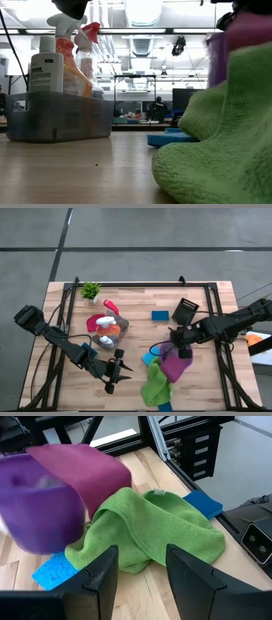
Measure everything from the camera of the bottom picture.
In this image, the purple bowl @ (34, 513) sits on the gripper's left.
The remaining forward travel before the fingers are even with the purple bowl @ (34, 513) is 14.0 cm.
